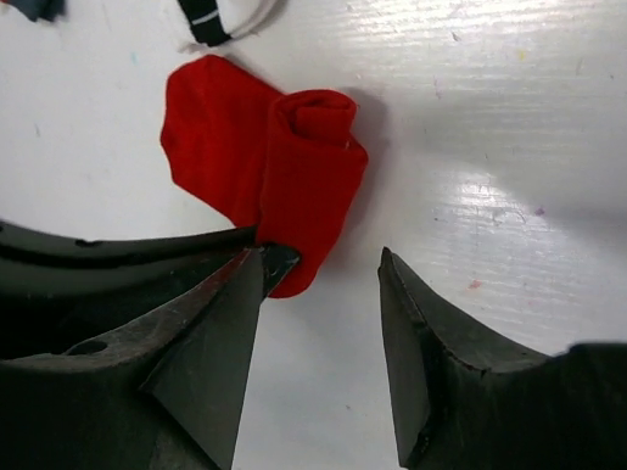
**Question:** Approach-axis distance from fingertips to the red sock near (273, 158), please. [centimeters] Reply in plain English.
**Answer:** In the pointing direction, the distance still to close between the jaws and the red sock near (273, 158) is 5.2cm.

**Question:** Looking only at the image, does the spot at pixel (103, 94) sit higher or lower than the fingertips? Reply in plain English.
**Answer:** The spot at pixel (103, 94) is higher in the image.

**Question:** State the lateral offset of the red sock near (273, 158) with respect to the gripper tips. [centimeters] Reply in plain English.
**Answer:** Laterally, the red sock near (273, 158) lies away from the gripper tips by 1.9cm left.

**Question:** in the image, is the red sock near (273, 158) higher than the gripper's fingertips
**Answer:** Yes.

